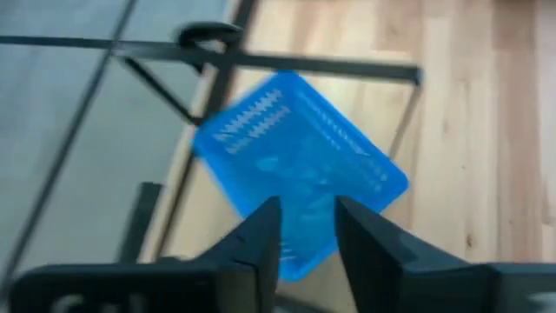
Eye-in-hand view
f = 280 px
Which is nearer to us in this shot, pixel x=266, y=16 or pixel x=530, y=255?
Pixel x=530, y=255
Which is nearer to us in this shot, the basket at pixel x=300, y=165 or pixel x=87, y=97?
The basket at pixel x=300, y=165
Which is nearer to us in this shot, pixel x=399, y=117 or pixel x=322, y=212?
Pixel x=322, y=212
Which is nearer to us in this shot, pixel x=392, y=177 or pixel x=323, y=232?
Pixel x=392, y=177
